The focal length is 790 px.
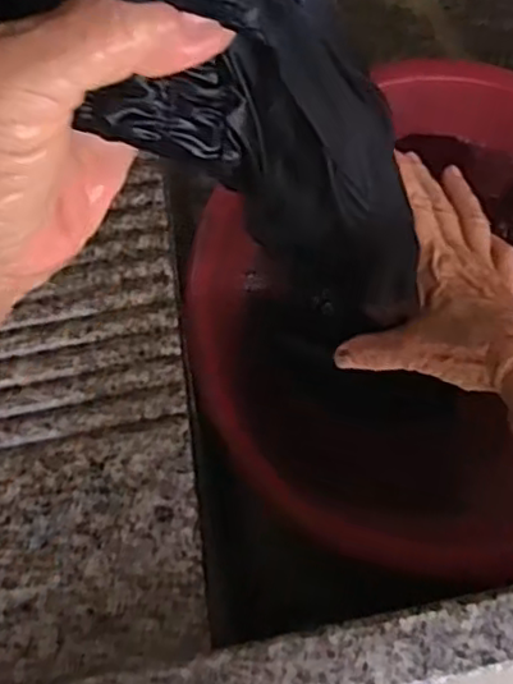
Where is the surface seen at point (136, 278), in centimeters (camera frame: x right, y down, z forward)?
(-8.4, -4.7, 56.9)

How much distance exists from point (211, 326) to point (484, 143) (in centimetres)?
27.9

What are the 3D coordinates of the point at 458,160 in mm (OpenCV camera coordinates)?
(173, -155, 653)

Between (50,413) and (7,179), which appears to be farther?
(50,413)

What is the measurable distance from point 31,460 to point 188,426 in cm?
9.9

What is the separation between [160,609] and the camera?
1.626ft

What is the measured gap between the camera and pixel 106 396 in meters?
0.542

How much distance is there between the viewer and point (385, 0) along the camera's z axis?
2.438 feet

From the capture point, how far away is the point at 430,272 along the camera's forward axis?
0.419m

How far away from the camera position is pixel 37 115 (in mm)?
170

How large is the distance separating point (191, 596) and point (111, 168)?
1.099 ft

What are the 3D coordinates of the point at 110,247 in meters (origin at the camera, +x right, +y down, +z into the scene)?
(-0.103, -0.070, 0.577)

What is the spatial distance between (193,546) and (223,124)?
1.166 ft

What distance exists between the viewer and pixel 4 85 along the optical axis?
0.162m

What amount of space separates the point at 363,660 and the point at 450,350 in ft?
0.568

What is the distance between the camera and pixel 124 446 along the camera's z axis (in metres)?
0.529

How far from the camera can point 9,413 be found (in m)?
0.547

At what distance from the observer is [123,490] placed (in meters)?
0.521

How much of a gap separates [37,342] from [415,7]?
0.487m
